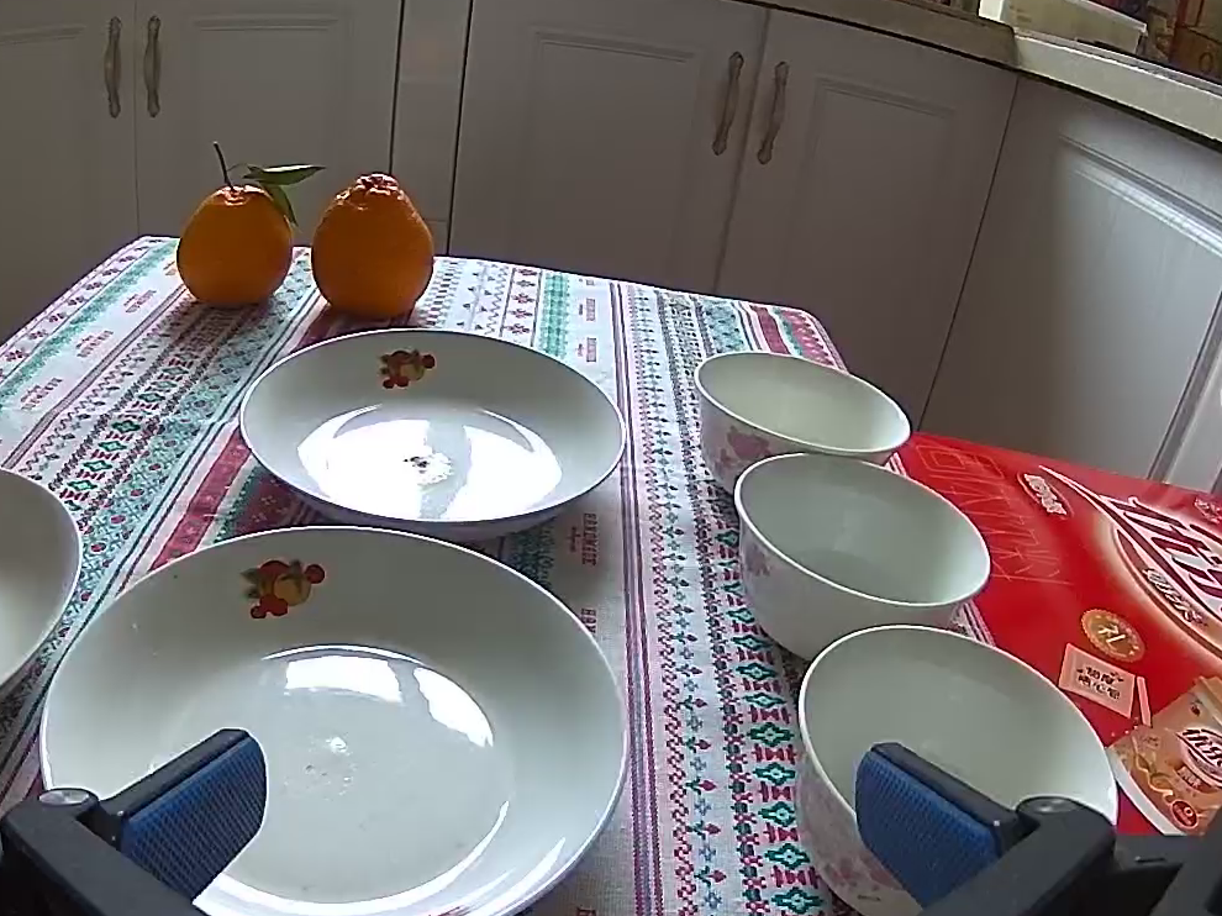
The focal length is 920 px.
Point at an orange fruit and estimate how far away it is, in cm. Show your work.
Position in the image: (372, 240)
Endpoints: (327, 300), (416, 210)
Apparent size = √((416 - 327)² + (300 - 210)²) = 127 px
True size ≈ 8.1 cm
Distance from the camera = focal length × true size / apparent size = 920 × 8.1 / 127 = 58.7 cm
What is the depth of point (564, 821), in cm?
25.7
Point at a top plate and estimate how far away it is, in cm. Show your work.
Position in the image: (454, 435)
Endpoints: (243, 403), (617, 460)
Apparent size = √((617 - 243)² + (460 - 403)²) = 378 px
True size ≈ 18.0 cm
Distance from the camera = focal length × true size / apparent size = 920 × 18.0 / 378 = 43.8 cm
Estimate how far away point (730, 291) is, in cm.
127.1
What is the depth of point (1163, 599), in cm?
46.0
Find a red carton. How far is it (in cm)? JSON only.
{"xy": [1215, 674], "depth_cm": 40.9}
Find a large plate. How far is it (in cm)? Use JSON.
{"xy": [433, 712], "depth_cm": 30.9}
